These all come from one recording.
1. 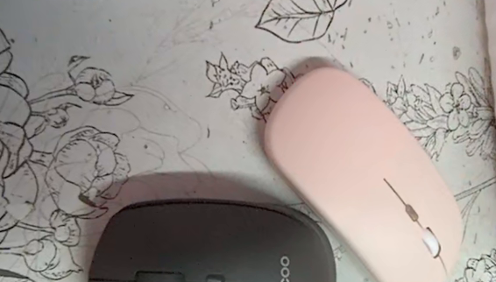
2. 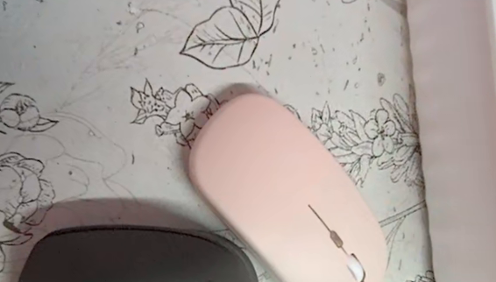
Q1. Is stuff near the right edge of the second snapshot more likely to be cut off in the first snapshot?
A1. yes

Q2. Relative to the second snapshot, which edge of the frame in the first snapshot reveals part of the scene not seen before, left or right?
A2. left

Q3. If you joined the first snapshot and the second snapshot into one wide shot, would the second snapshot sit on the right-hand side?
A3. yes

